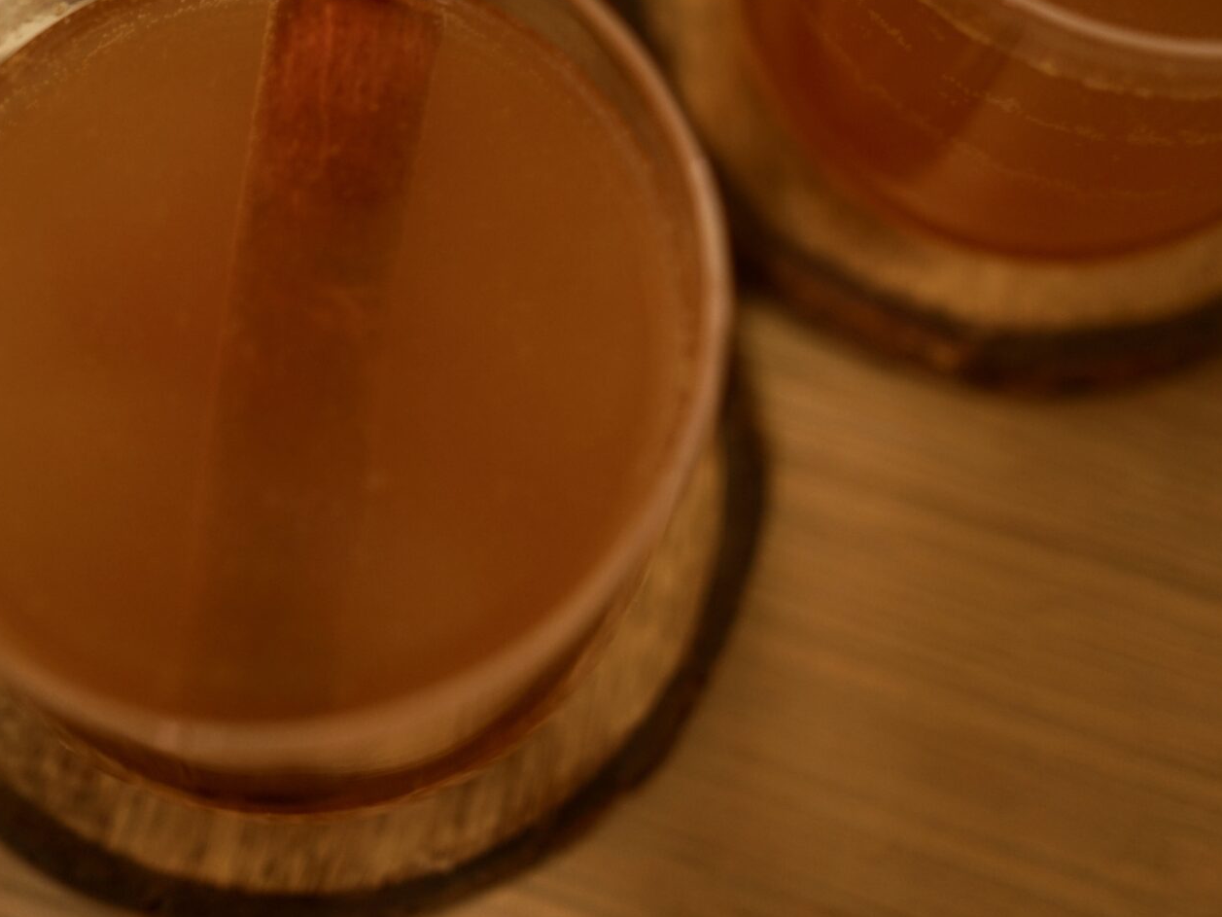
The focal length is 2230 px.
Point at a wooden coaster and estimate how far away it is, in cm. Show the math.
Position in the image: (360, 841)
Edge pixels: (2, 841), (711, 662)
Span in pixels = √((711 - 2)² + (841 - 662)²) = 731 px
True span ≈ 8.3 cm
Depth = focal length · true span / span in pixels = 2230 · 8.3 / 731 = 25.3 cm
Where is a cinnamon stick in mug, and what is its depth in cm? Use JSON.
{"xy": [305, 321], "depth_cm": 22.5}
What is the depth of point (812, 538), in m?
0.273
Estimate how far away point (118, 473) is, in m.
0.223
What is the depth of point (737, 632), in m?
0.269
